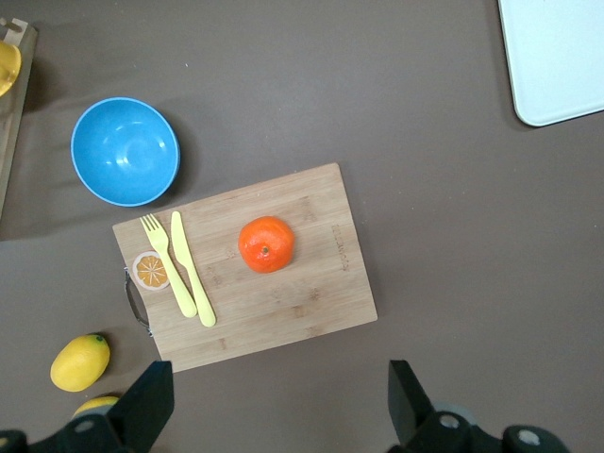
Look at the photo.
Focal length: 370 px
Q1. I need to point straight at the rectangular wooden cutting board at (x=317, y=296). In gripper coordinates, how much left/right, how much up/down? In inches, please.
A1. 1.1in right, 2.6in down

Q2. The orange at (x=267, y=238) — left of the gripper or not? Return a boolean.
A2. True

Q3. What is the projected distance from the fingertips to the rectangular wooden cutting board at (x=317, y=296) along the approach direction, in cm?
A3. 36.6cm

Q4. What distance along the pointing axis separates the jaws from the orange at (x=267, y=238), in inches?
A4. 12.3in

